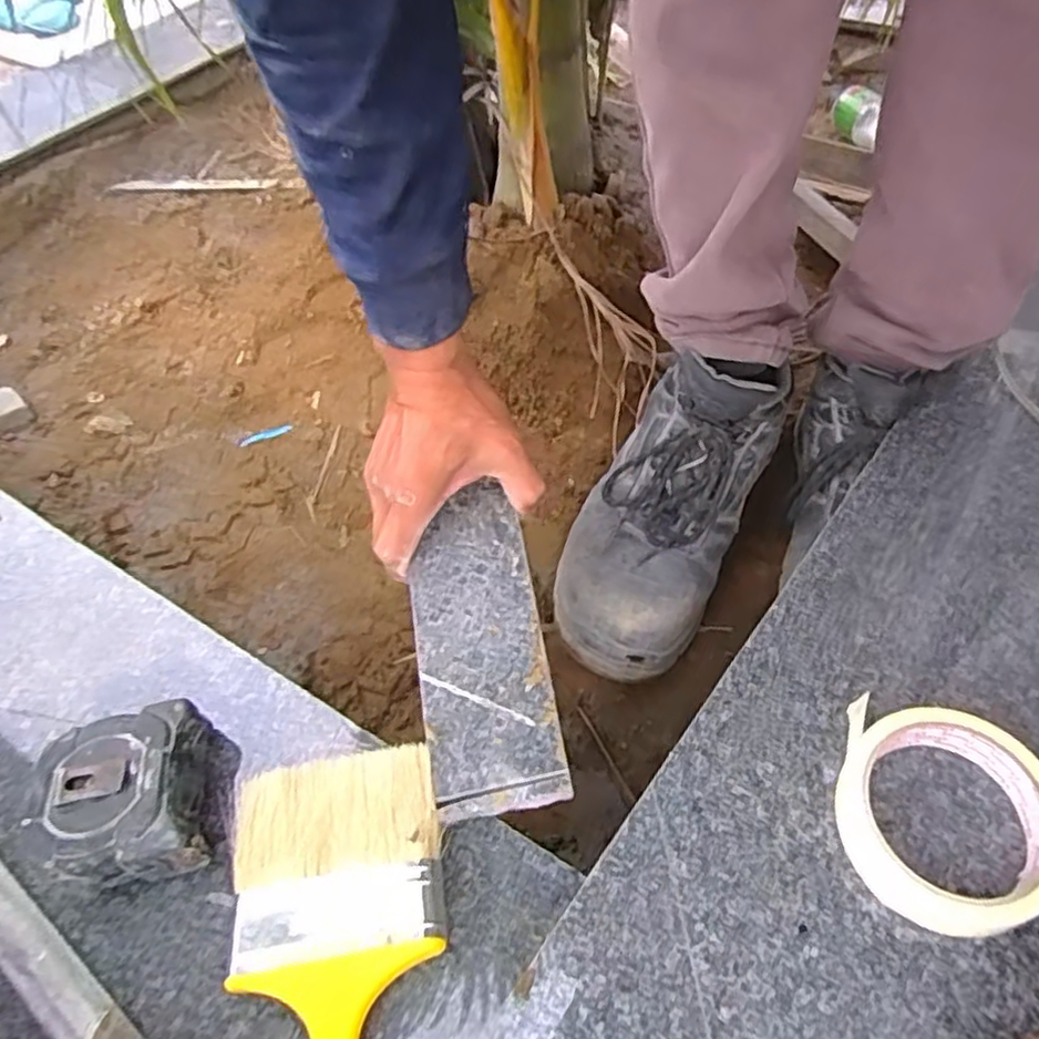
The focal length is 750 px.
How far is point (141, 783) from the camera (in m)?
0.364
